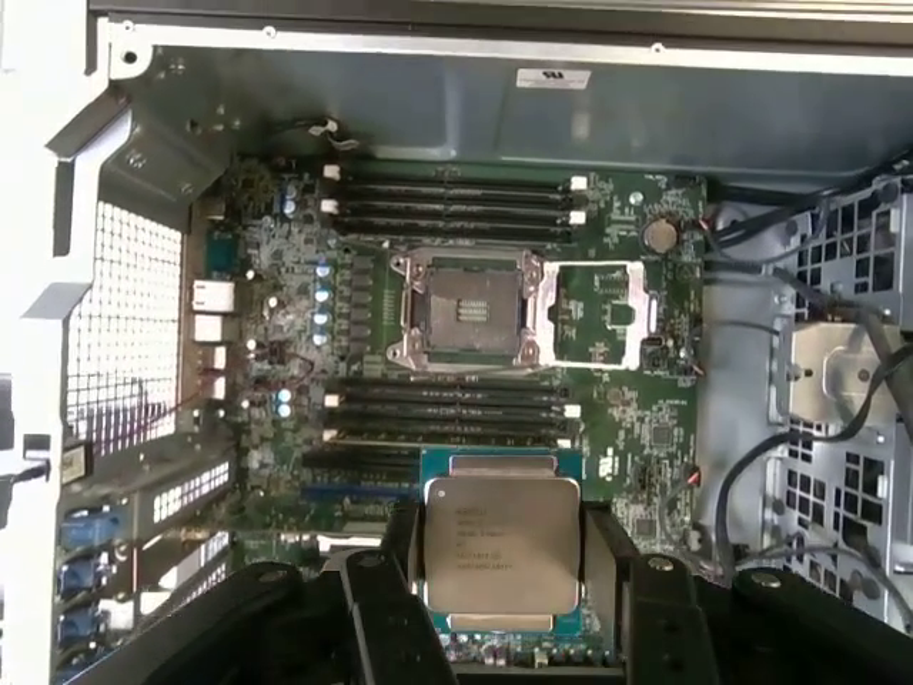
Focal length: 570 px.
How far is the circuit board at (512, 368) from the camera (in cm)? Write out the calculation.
True size ≈ 28.6 cm
Edge pixels: (232, 364), (700, 371)
Size in the image = √((700 - 232)² + (371 - 364)²) = 468 px
Distance from the camera = focal length × true size / size in the image = 570 × 28.6 / 468 = 34.8 cm
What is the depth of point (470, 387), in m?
0.350
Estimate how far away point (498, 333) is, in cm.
34.9
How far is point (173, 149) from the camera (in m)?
0.251
